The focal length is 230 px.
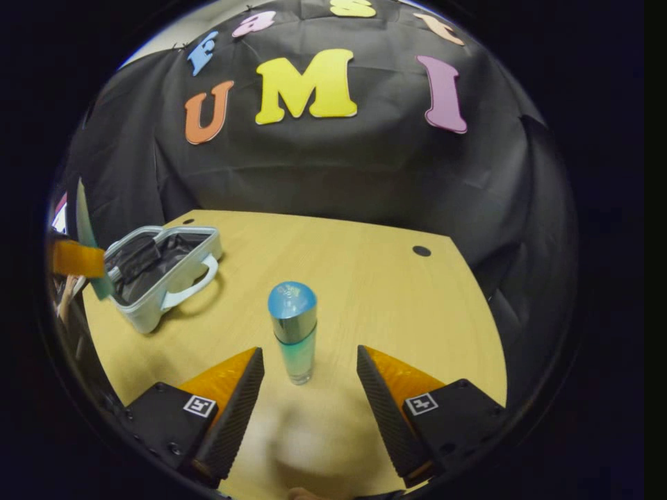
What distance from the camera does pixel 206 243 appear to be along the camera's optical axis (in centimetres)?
38.0

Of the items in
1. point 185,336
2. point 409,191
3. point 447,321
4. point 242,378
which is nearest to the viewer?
point 242,378

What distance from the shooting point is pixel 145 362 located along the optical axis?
199 millimetres

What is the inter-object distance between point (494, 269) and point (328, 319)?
697 millimetres

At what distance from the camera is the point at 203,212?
0.778 meters

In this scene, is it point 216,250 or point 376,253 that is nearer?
point 216,250

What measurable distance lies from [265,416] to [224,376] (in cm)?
16.4

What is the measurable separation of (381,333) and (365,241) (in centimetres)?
31.2

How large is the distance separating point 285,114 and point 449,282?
0.693m

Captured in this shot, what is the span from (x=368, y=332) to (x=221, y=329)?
0.761 ft

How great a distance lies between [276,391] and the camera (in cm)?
21.0

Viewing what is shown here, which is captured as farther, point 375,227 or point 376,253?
point 375,227

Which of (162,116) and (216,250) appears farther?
(162,116)

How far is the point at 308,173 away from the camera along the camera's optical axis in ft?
2.101

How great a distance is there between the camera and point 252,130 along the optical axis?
59.5 centimetres

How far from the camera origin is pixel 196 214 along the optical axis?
760 mm

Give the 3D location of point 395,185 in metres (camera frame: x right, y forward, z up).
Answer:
(0.186, 0.602, 0.214)

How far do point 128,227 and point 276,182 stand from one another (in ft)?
2.225

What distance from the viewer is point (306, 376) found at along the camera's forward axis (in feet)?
0.705

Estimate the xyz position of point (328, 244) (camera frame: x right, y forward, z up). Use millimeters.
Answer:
(-13, 550, 15)

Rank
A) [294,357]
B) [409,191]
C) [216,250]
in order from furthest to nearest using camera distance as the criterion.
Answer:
[409,191], [216,250], [294,357]

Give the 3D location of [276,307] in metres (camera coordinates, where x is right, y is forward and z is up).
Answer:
(-0.040, 0.147, -0.047)

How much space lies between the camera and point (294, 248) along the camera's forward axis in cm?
52.9
